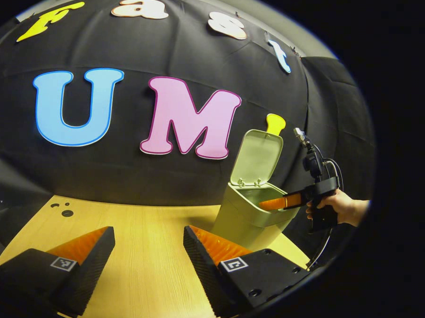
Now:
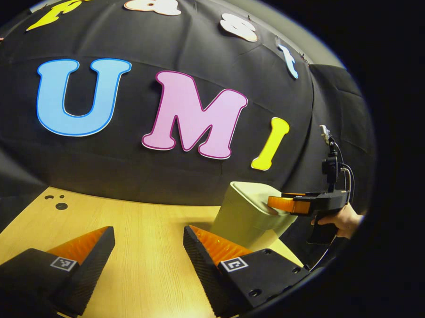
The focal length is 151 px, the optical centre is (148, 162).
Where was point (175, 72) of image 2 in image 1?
[168, 77]
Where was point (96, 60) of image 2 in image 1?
[89, 71]
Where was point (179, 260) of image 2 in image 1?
[184, 259]
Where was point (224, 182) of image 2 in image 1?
[223, 181]
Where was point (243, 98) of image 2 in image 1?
[236, 97]
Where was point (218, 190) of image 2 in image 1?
[219, 190]
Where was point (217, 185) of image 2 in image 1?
[217, 184]
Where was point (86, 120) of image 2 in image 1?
[85, 130]
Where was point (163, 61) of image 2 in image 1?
[155, 67]
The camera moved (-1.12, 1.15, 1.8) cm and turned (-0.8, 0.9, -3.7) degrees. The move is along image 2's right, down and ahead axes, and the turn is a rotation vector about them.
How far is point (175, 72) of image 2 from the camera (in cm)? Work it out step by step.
In image 1: (168, 77)
Lens distortion: too large to triangulate
Depth by eye ≈ 39.9 cm
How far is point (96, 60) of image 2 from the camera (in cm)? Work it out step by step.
In image 1: (89, 71)
Lens distortion: too large to triangulate
Depth by eye ≈ 35.3 cm
